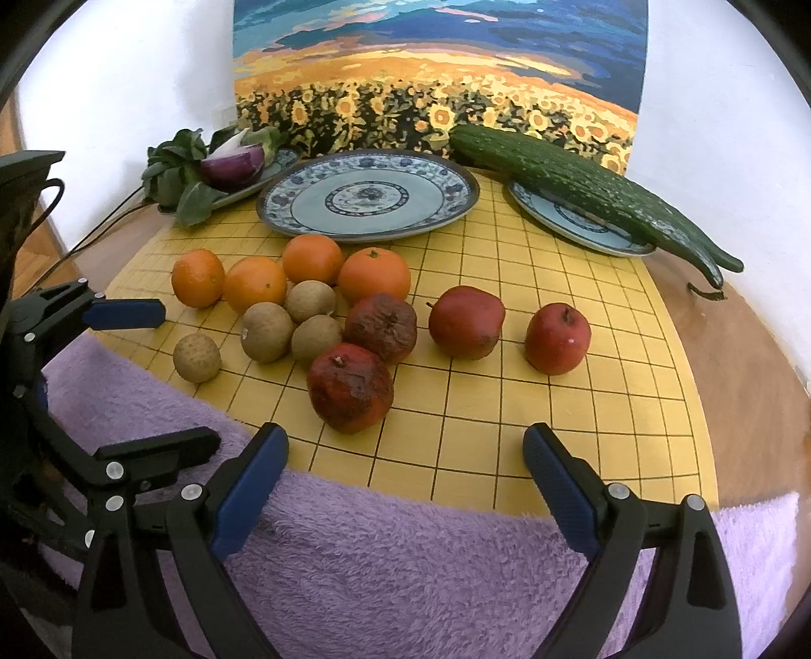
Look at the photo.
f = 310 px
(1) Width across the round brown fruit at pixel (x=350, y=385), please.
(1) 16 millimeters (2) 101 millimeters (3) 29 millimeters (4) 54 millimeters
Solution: (3)
